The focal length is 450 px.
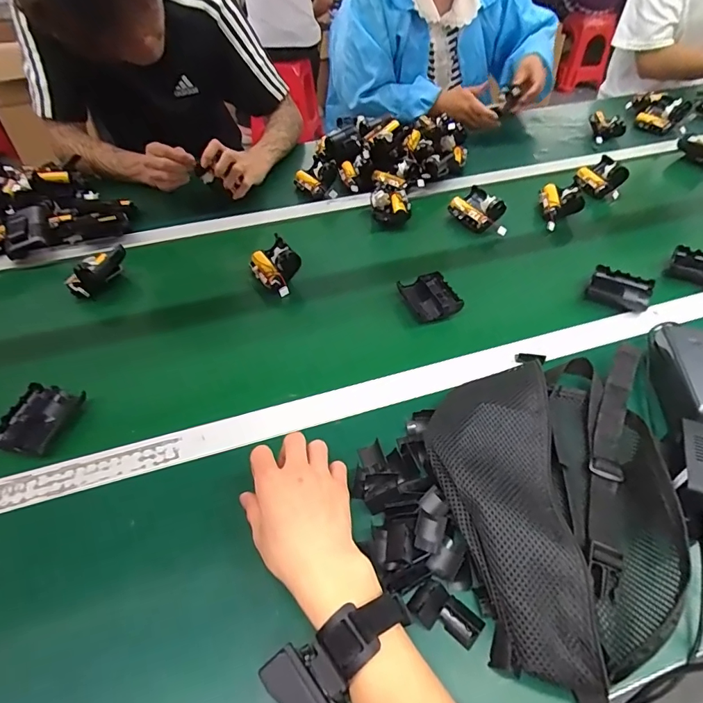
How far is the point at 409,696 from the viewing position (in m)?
0.286

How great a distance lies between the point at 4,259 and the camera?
0.704 metres

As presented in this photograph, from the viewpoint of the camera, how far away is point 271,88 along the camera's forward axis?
0.997 m

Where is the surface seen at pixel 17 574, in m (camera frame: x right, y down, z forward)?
(-0.286, 0.191, 0.388)

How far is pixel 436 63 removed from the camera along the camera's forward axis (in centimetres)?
104.1

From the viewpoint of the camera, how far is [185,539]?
41.9 cm

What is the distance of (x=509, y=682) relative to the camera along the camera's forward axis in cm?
33.4

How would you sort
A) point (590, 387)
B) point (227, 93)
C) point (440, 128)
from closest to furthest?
point (590, 387) < point (440, 128) < point (227, 93)

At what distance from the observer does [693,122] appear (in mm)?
1075

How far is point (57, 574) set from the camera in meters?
0.392

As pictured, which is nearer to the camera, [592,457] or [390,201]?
[592,457]

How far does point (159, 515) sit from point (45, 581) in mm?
99

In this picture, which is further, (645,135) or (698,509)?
(645,135)

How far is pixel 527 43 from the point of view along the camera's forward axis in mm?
1027

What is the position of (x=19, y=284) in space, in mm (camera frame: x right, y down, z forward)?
(-523, -106, 715)

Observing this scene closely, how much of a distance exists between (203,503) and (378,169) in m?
0.661

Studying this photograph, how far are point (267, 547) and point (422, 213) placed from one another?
0.710 meters

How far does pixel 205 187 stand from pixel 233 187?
0.215 ft

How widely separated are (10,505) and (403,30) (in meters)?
1.085

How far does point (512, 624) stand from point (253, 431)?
0.296 metres

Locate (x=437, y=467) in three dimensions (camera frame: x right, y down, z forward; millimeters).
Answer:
(79, 105, 413)

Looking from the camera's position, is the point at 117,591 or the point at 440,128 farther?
the point at 440,128

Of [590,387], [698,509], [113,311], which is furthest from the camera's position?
[113,311]
